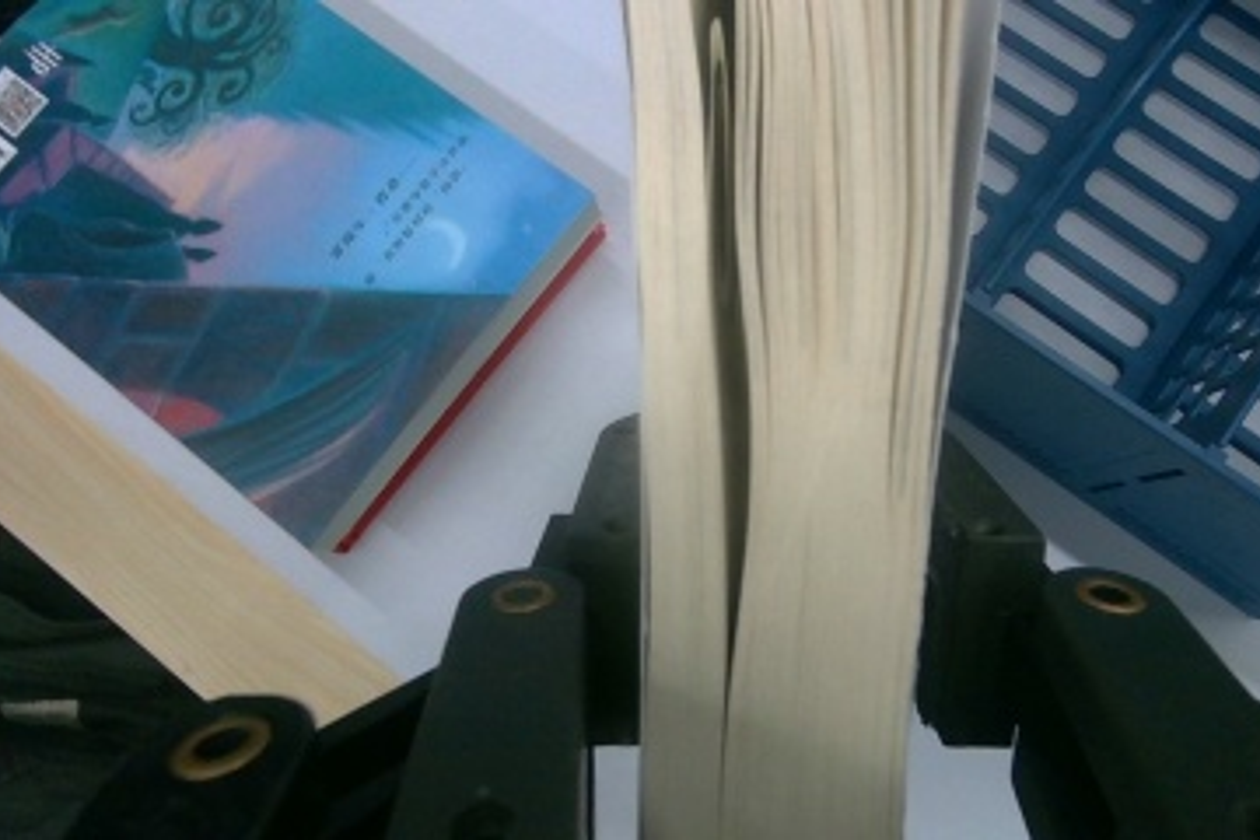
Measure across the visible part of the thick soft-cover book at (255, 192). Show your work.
Actual size ≈ 16.4 cm
Edges: (106, 376), (376, 46)
Apparent size = √((376 − 106)² + (376 − 46)²) = 426 px
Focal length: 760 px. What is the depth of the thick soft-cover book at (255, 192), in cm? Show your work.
Depth = focal length × actual size ÷ apparent size = 760 × 16.4 ÷ 426 = 29.3 cm
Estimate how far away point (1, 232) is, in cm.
29.5
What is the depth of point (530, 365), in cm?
32.7
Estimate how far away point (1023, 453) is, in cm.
30.7
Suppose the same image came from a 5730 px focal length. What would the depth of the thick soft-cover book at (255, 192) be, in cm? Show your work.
Depth = focal length × actual size ÷ apparent size = 5730 × 16.4 ÷ 426 = 220.6 cm
